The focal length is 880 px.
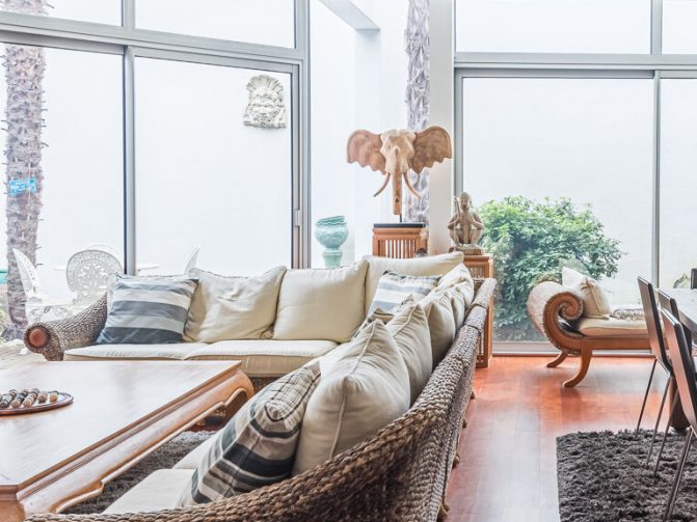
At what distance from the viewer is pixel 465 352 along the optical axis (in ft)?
9.11

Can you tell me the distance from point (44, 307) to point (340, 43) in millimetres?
3218

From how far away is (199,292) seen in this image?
17.8 ft

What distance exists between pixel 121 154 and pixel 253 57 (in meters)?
1.17

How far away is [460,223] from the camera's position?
6345 mm

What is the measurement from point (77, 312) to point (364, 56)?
3.79 metres

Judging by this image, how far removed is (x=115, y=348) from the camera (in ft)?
16.6

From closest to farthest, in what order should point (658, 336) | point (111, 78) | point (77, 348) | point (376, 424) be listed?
point (376, 424)
point (658, 336)
point (77, 348)
point (111, 78)

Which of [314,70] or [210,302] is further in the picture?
[314,70]

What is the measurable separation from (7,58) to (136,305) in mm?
1940

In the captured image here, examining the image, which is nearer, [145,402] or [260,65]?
[145,402]

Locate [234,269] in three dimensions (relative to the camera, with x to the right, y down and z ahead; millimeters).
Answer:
(-789, 39, 6806)

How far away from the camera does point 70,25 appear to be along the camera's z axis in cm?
600

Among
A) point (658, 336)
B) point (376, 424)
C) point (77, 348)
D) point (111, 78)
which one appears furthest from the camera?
point (111, 78)

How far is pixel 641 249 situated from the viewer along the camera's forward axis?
653cm

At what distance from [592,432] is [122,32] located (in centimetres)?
402

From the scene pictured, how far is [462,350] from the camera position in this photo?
108 inches

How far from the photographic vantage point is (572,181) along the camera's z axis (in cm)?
663

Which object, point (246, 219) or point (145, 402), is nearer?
point (145, 402)

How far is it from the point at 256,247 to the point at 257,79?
1.25 m

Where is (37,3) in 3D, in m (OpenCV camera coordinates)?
(-1.91, -1.65, 5.97)

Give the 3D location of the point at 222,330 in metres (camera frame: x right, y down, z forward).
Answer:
(-0.66, 0.37, 5.21)

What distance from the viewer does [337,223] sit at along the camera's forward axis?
7.50 meters
